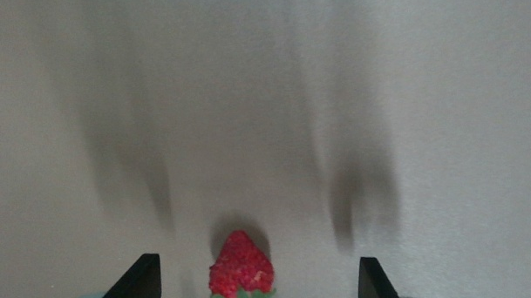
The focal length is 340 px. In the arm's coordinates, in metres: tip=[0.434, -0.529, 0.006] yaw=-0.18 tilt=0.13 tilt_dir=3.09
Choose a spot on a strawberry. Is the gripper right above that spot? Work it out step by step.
Strawberry: at (241, 274)
Where the gripper would land: (260, 276)
Gap right in the image ≈ -0.006 m
Gap up in the image ≈ 0.006 m
Image right, in the arm's axes = (cos(yaw), sin(yaw)) = (cos(-0.18), sin(-0.18)) = (0.984, -0.179)
Image up, in the arm's axes = (-sin(yaw), cos(yaw)) = (0.179, 0.984)
Move = gap right × image right + gap up × image up = -0.006 × (0.984, -0.179) + 0.006 × (0.179, 0.984) = (-0.005, 0.007) m
Target = tip + move = (0.434, -0.529) + (-0.005, 0.007) = (0.429, -0.522) m
Length of the move = √((-0.005)² + 0.007²) = 0.009 m
Lined up (within 0.02 m)? 0.009 < 0.02, so yes
